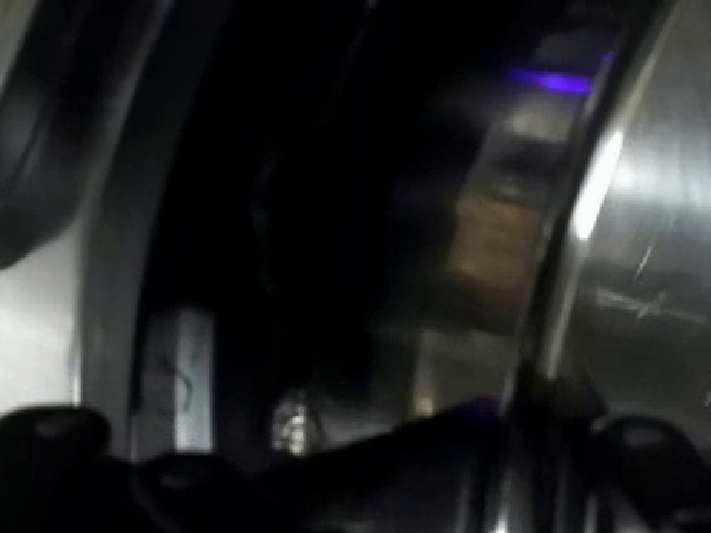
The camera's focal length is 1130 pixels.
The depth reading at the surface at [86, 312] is 0.155 m.
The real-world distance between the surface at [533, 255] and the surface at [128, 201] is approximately 0.054 m.
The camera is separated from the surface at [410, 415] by 0.150 m.
